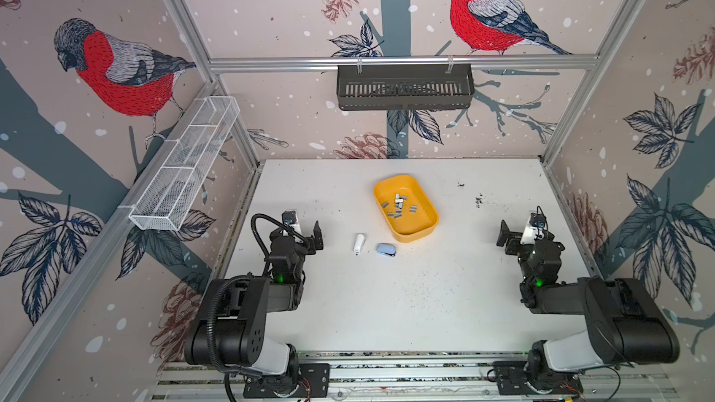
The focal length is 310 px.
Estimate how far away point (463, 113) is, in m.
1.125
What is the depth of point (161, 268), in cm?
78.5
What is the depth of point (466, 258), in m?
0.961
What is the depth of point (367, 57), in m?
0.963
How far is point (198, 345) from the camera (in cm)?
43.7
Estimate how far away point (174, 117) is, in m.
0.850
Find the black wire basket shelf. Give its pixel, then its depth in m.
(371, 89), 1.080 m
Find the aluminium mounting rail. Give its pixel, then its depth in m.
(442, 387), 0.743 m
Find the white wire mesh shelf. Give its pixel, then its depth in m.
(165, 201), 0.719 m
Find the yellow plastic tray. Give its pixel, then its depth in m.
(409, 213), 1.072 m
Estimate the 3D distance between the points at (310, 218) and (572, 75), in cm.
99.2
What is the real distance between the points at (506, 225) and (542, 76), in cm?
52.6
